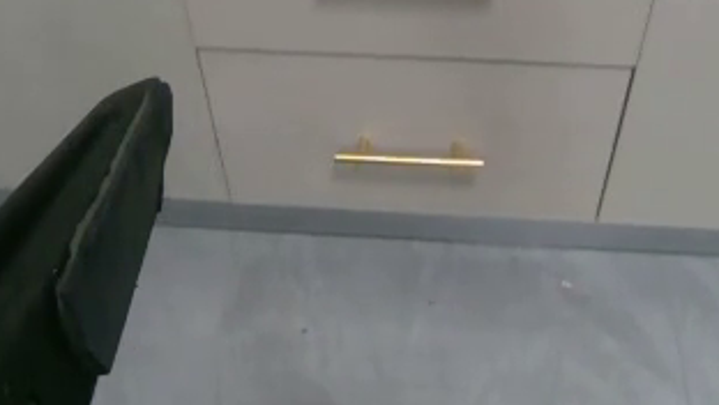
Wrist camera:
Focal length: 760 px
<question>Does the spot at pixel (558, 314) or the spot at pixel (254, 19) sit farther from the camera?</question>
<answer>The spot at pixel (558, 314)</answer>
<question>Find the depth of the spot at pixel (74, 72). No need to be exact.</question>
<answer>Around 0.78 m</answer>
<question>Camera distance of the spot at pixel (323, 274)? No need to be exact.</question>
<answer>Around 0.88 m</answer>
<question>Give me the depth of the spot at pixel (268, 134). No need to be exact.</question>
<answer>Around 0.81 m</answer>
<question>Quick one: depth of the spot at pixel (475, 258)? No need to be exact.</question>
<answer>Around 0.89 m</answer>
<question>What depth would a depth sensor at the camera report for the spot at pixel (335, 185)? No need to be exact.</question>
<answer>Around 0.87 m</answer>
